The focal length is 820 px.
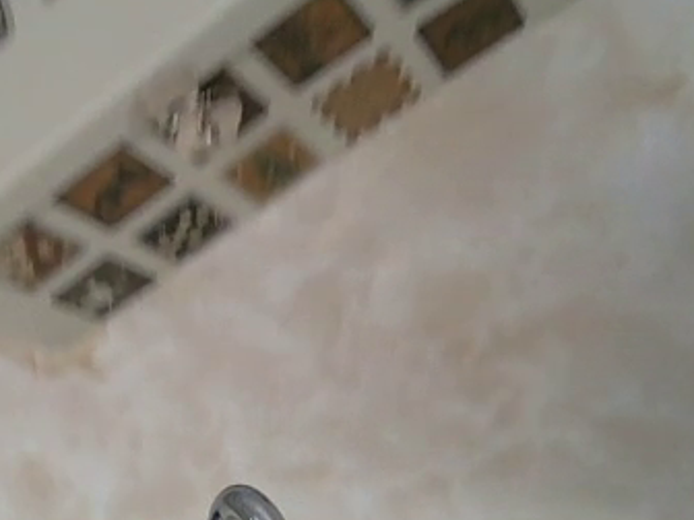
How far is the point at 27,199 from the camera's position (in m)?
0.225

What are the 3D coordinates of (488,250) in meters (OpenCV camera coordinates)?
(0.041, -0.002, 0.241)

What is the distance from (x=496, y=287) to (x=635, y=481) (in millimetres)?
64

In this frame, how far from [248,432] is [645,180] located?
0.454ft

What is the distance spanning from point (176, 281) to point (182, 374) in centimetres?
3.5

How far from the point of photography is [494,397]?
226mm

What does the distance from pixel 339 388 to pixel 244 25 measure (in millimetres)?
109

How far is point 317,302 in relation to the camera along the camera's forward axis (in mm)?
261

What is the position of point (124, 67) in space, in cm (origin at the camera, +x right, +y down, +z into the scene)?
(-5.8, -5.0, 20.8)

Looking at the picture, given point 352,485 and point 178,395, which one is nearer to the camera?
point 352,485

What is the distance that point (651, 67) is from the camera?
0.238 meters

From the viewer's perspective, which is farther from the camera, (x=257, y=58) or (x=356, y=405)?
(x=356, y=405)

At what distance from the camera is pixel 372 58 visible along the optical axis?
0.242 meters

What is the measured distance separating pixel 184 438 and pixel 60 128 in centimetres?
11.1

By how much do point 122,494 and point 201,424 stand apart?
0.126ft

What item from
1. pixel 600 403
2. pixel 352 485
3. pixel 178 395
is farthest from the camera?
pixel 178 395

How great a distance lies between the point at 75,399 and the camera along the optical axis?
0.293 m

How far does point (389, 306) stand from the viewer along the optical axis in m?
0.250

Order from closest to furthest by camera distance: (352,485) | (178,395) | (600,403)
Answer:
1. (600,403)
2. (352,485)
3. (178,395)

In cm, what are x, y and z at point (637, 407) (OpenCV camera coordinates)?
(7.3, 3.8, 21.0)

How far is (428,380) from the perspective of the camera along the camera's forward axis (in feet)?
0.775

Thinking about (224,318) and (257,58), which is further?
(224,318)

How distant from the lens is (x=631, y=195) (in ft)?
0.752
